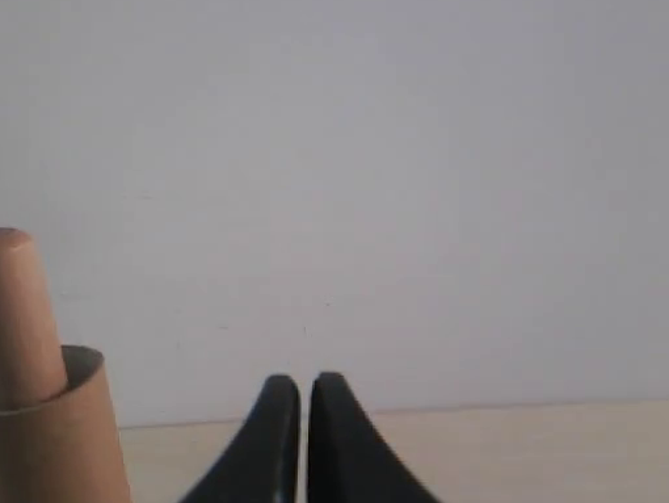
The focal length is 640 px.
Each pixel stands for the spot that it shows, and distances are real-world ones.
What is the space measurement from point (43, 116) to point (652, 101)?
50.8 centimetres

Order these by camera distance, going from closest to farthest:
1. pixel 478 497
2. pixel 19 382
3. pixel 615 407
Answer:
pixel 19 382 < pixel 478 497 < pixel 615 407

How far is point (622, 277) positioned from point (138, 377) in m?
0.468

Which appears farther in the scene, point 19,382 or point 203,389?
point 203,389

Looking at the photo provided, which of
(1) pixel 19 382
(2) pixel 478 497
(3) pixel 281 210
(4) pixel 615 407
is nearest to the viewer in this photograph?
(1) pixel 19 382

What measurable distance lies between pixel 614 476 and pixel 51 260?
1.713 feet

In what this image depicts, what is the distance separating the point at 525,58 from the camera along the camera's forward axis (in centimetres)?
53.2

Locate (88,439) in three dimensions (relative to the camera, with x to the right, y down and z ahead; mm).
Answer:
(-87, 66, 228)

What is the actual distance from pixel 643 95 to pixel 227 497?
0.561 m

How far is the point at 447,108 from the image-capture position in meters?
0.545

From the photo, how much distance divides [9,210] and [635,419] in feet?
1.972

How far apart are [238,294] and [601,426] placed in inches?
14.02

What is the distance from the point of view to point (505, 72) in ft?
1.757

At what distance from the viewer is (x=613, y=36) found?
0.527 meters

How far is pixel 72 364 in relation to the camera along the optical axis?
0.792 feet

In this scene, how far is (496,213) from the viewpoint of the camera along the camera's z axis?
22.79 inches

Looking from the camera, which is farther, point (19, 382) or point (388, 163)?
point (388, 163)

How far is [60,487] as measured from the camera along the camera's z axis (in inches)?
8.72

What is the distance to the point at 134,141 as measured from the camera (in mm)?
551

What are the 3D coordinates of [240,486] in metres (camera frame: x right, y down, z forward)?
(-0.011, 0.028, 0.079)

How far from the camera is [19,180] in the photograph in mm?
562

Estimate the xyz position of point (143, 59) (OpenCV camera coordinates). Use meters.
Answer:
(-0.157, -0.157, 0.527)

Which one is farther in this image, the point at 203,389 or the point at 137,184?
the point at 203,389
